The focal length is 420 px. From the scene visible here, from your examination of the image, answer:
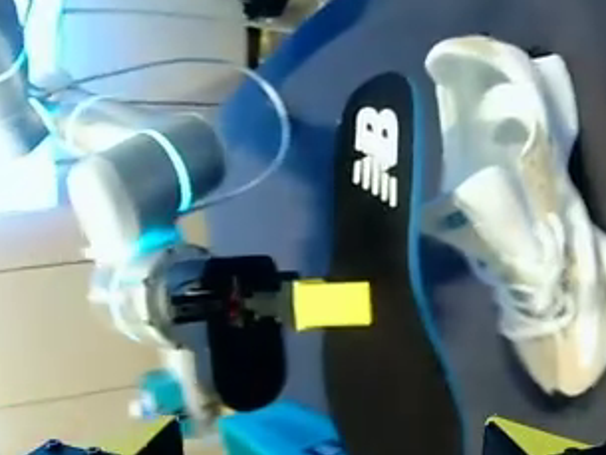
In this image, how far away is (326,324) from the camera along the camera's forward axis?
0.21 meters

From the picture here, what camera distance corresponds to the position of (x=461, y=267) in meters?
0.40

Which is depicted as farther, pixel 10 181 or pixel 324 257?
pixel 10 181

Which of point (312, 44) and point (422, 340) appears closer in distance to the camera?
point (422, 340)

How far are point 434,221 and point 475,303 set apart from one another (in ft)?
0.66

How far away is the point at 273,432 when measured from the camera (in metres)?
0.60

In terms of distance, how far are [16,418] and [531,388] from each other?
2.56 m

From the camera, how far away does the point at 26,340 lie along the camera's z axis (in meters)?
1.85

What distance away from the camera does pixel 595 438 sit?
10.48 inches

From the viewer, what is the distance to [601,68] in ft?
0.86

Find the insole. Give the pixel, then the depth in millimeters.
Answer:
(388, 318), 198 millimeters

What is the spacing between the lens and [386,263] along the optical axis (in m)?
0.20

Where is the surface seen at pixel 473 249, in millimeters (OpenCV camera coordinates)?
(106, 12, 246)

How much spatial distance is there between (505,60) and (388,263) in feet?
0.57

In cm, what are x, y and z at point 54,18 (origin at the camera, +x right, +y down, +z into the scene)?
(-93.3, -79.5, 122.9)

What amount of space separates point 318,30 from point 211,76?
1.86m

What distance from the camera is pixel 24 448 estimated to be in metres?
1.83

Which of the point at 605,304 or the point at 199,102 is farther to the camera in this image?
the point at 199,102
